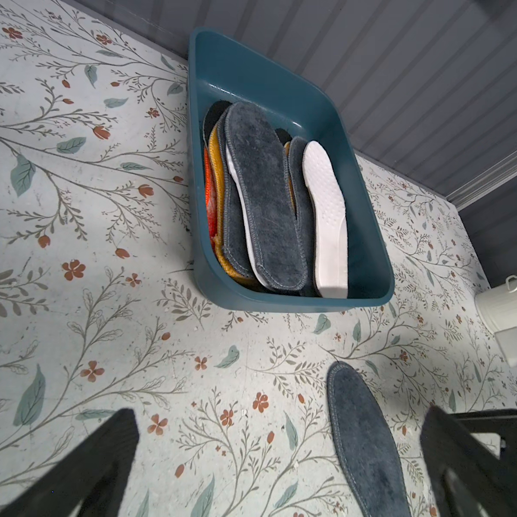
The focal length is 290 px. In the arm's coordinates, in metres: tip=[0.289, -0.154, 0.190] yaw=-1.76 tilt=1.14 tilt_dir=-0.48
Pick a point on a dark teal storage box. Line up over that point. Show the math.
Dark teal storage box: at (294, 302)
Going straight down, the gripper lands at: (157, 447)
Gap right in the image ≈ 0.076 m
Gap up in the image ≈ 0.099 m
Image right, in the arm's axes = (cos(yaw), sin(yaw)) = (cos(-1.76), sin(-1.76)) = (-0.188, -0.982)
Image up, in the arm's axes = (-sin(yaw), cos(yaw)) = (0.982, -0.188)
Move = gap right * image right + gap up * image up = 0.076 * (-0.188, -0.982) + 0.099 * (0.982, -0.188) = (0.083, -0.093) m
Goal = tip + move = (0.289, -0.154) + (0.083, -0.093) = (0.372, -0.247) m
Length of the move = sqrt(0.083^2 + (-0.093)^2) = 0.125 m
Lined up already (within 0.02 m)? 0.125 >= 0.02, so no
